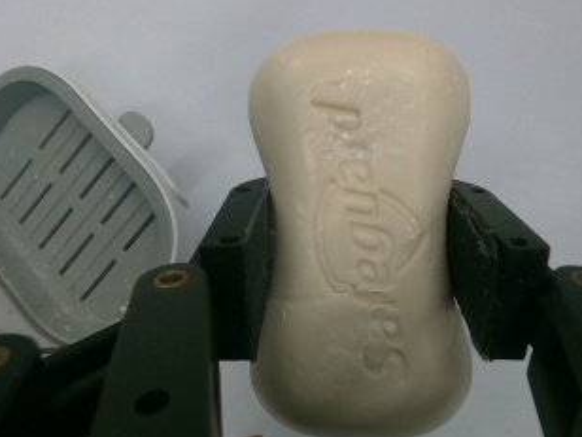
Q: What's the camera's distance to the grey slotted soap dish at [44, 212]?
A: Roughly 0.200 metres
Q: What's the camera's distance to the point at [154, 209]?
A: Roughly 0.167 metres
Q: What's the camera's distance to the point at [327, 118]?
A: Roughly 0.078 metres
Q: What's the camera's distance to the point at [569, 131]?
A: Roughly 0.200 metres
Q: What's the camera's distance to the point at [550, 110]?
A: Roughly 0.203 metres
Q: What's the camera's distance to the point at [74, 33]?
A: Roughly 0.254 metres
